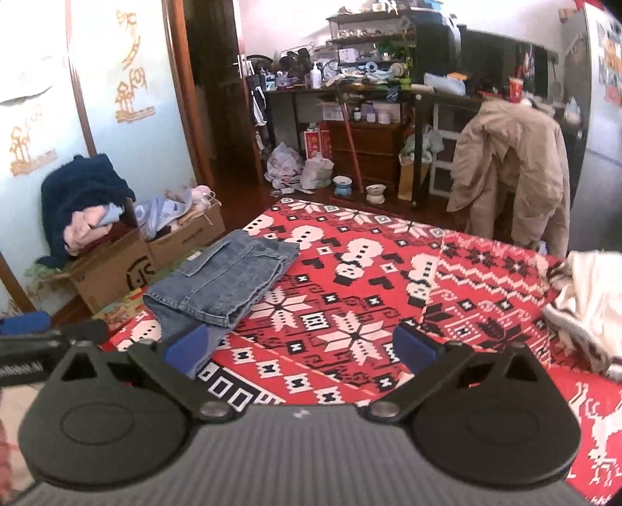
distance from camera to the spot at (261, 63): 196 centimeters
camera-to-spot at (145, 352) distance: 7 centimeters
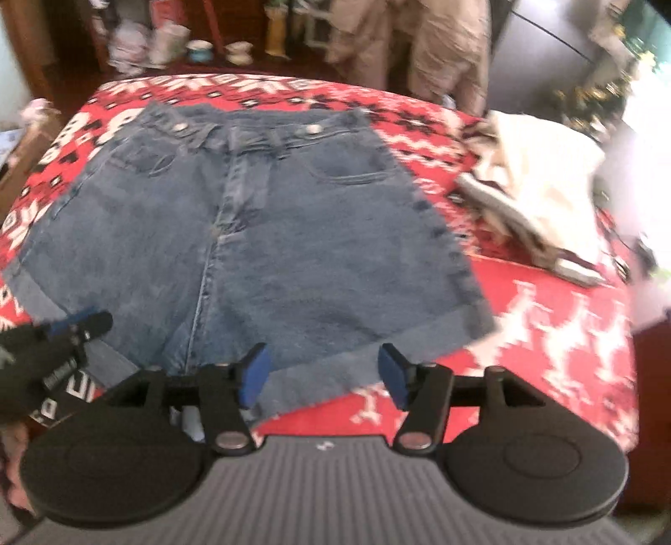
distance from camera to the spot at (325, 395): 23 centimeters
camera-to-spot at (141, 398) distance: 7 centimeters
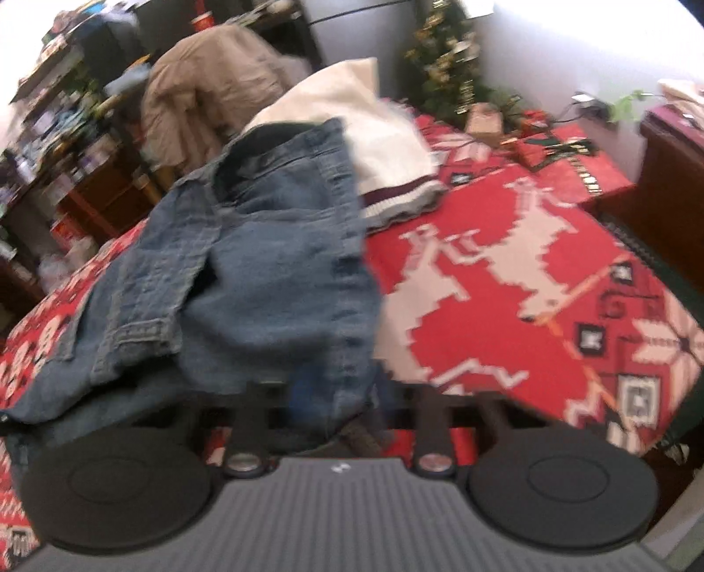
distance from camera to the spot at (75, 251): 144 centimeters
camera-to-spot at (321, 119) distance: 33 centimeters
